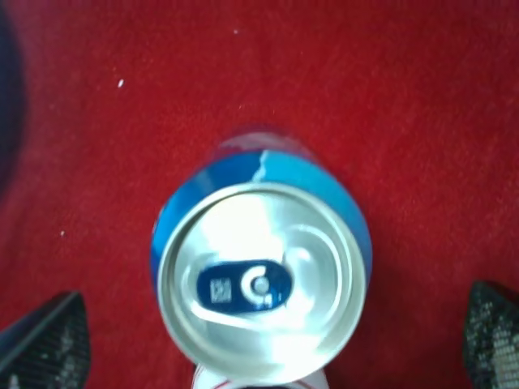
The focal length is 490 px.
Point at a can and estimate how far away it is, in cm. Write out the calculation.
Position in the image: (262, 242)
Edge pixels: (180, 186), (342, 346)
Apparent size = sqrt((342 - 180)^2 + (346 - 186)^2) = 228 px
Physical size ≈ 6.2 cm
Depth = focal length * physical size / apparent size = 490 * 6.2 / 228 = 13.3 cm
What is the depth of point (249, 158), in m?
0.137
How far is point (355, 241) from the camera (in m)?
0.129
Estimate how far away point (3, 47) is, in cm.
27.1
